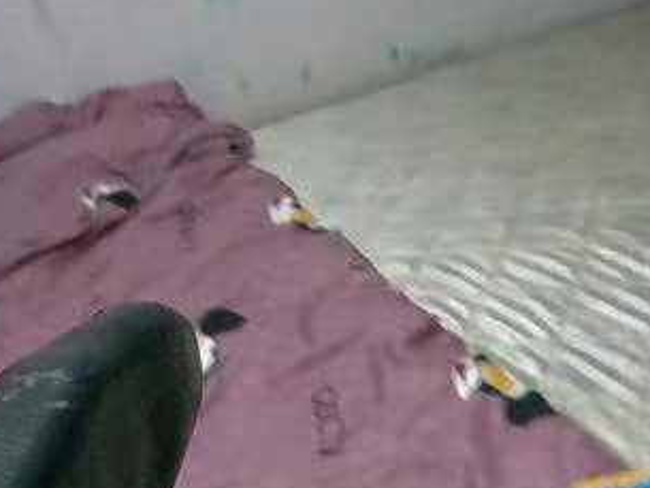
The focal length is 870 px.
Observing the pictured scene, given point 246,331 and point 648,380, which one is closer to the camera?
point 648,380

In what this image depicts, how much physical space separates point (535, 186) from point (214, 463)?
58.8 centimetres

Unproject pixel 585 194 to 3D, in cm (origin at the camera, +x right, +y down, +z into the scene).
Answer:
(32.1, -6.1, 105.3)

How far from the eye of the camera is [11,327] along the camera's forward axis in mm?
1006

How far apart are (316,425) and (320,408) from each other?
0.021 m

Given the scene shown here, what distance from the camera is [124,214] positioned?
119.2 cm

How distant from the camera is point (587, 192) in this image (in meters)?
1.052

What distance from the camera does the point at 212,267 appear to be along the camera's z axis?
1.036m

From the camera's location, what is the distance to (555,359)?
2.500 ft

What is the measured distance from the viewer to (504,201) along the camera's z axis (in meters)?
1.085

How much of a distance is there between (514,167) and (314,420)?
576 millimetres

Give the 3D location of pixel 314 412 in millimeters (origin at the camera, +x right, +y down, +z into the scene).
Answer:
(-9, 146, 751)

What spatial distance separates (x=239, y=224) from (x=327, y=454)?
1.591 ft

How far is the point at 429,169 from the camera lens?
4.051ft

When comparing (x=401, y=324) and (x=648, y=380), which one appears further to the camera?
(x=401, y=324)

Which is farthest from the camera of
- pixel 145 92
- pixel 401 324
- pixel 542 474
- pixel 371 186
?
pixel 145 92

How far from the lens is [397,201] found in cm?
115.6

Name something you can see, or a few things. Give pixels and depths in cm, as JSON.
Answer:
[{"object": "blanket", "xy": [329, 469], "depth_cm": 67.4}]
